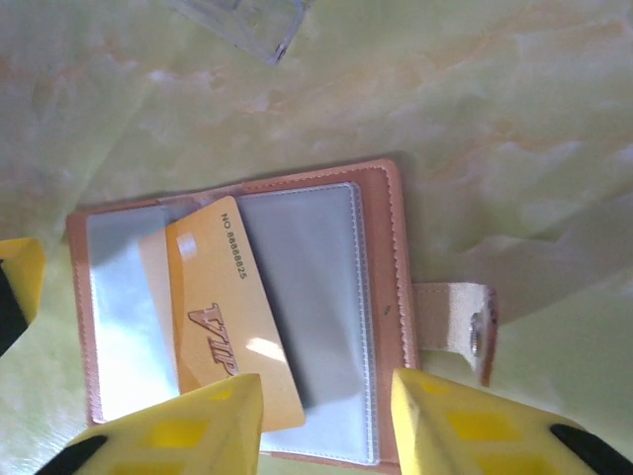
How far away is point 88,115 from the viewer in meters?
0.186

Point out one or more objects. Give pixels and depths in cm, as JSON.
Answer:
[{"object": "open reddish-brown leather card holder", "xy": [326, 287], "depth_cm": 13.3}]

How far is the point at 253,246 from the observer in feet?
0.464

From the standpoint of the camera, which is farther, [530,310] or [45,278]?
[45,278]

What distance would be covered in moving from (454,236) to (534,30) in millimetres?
65

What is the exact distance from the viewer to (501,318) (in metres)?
0.117

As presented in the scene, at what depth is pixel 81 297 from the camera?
185 mm

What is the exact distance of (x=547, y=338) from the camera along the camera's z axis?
113 millimetres

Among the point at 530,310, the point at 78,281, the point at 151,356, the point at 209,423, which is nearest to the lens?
the point at 209,423

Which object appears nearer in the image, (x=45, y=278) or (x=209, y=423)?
(x=209, y=423)

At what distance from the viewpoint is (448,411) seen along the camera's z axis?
0.070m

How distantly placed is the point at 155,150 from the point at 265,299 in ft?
0.284

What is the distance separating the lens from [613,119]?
0.345 ft

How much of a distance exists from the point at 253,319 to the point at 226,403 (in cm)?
6.6

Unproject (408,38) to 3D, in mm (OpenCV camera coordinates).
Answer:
(30, -66, 126)

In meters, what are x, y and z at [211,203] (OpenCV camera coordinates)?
(-0.043, -0.014, 0.154)

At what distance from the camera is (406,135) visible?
5.00 inches

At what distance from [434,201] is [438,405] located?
7.0cm
